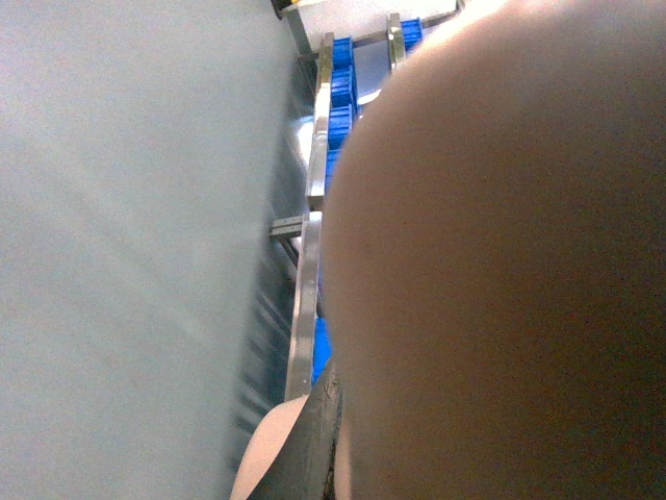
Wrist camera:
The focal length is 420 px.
Measured in 3D, the distance from the point at (362,315) to the point at (513,246) is 2 centimeters.
Measured in 3D, the distance from the point at (624,190) to the point at (308,426) is 6 centimeters.
Measured in 3D, the distance from the point at (343,376) to the point at (351,321) is 1 centimeter.
The nearer to the camera, of the point at (643,184) and the point at (343,376), is the point at (643,184).
From where the picture was taken, the point at (624,190) is about 4 centimeters away.
The front-to-back separation from the point at (513,246) back to the point at (308,426) is 3 centimeters.
Measured from the camera, the point at (362,315) is 6 centimeters away.
The distance from the camera to the point at (351,321) comes out to 6 centimeters.
